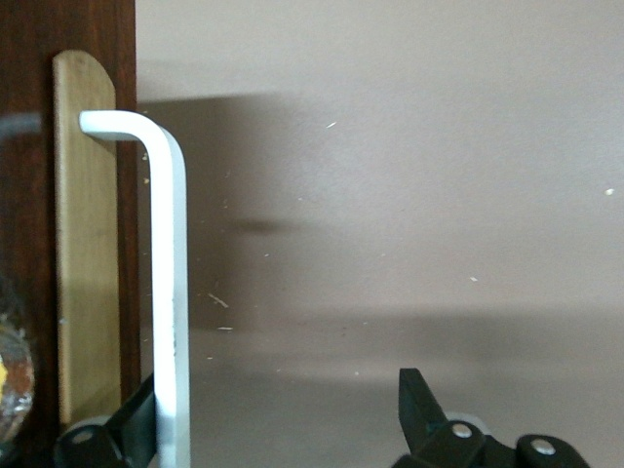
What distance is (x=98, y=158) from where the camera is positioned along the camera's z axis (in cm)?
13.2

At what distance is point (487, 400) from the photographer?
0.833ft

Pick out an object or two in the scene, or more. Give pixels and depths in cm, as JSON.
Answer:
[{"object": "handle", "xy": [173, 293], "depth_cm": 11.8}]

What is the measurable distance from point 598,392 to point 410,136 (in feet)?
0.682

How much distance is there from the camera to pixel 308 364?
26.9cm

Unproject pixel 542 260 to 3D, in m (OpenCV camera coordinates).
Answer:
(0.149, 0.015, 0.246)

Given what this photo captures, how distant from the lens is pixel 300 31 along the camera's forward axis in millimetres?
260

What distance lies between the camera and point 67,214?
4.73 inches

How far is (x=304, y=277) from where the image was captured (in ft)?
0.876

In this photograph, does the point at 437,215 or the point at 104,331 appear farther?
the point at 437,215

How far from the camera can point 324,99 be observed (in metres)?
0.260

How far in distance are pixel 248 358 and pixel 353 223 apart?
0.406ft

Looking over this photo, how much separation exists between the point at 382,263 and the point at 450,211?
0.057m

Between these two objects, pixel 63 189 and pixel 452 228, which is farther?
pixel 452 228

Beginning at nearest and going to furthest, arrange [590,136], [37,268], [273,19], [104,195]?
[37,268] < [104,195] < [590,136] < [273,19]

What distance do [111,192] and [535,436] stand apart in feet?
0.518

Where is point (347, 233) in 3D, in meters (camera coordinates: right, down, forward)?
(0.022, -0.003, 0.262)

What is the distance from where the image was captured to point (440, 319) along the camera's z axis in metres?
0.256
